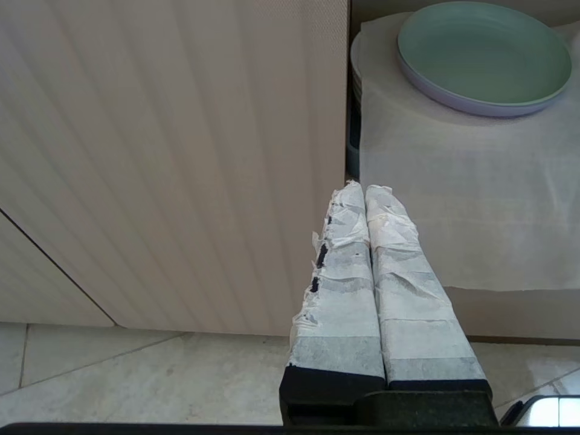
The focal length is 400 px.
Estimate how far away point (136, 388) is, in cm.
70.8
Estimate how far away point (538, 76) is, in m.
0.449
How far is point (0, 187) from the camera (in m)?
0.417
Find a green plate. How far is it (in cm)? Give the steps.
Position in the image: (484, 58)
Edge pixels: (396, 41), (569, 78)
Size in the image = sqrt((569 - 396)^2 + (78 - 41)^2) = 177 px
Physical size: about 19.5 cm
Depth = focal length * physical size / size in the image = 400 * 19.5 / 177 = 44.1 cm
